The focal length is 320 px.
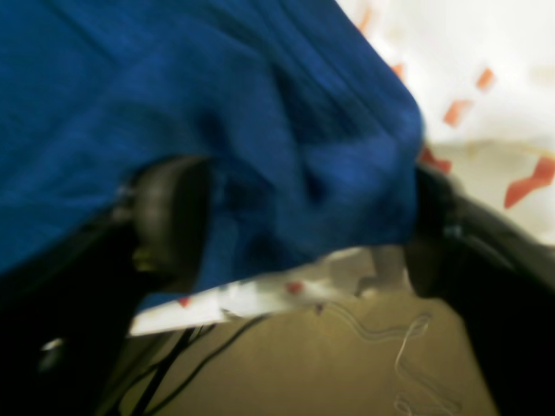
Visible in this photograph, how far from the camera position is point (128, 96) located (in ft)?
0.369

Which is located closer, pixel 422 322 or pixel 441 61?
pixel 441 61

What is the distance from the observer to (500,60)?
95 mm

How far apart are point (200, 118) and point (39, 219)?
3.20 inches

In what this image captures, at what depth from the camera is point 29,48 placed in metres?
0.116

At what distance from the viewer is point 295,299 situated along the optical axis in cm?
13.7

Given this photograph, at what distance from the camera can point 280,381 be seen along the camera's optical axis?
108.4 cm

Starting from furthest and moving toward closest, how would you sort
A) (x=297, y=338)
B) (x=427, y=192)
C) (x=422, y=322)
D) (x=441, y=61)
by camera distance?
1. (x=297, y=338)
2. (x=422, y=322)
3. (x=441, y=61)
4. (x=427, y=192)

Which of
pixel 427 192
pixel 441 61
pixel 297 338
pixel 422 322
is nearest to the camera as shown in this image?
pixel 427 192

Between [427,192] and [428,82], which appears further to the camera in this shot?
[428,82]

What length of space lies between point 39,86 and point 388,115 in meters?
0.124

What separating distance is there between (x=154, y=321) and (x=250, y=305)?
0.200 ft

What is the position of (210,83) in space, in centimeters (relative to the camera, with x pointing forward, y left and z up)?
(10.4, 2.2, 4.0)

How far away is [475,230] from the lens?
6.6cm

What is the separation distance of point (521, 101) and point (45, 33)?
6.35 inches

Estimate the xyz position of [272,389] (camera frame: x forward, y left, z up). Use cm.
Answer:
(110.9, 1.5, -63.4)

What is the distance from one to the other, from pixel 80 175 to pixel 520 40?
15.8cm

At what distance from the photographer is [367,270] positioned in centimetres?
12.7

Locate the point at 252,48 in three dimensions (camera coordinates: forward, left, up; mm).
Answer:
(97, 7, 48)

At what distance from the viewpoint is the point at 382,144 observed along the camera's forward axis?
0.300ft

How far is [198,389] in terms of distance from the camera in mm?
1233

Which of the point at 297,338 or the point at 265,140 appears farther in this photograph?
the point at 297,338

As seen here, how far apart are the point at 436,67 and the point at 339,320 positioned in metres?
0.915
